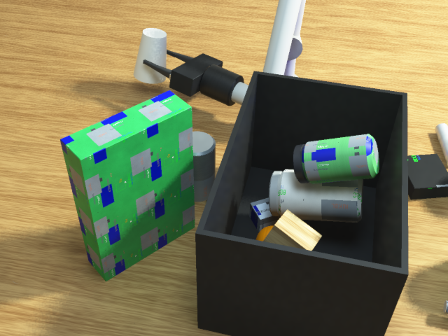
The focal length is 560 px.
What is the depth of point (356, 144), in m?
0.826
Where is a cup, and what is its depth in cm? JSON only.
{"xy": [152, 54], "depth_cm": 121.0}
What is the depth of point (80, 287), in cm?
90.1
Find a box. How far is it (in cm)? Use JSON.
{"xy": [427, 177], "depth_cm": 105.9}
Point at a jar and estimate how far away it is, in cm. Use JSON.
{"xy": [336, 159], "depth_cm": 83.4}
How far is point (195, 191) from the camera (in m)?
1.020
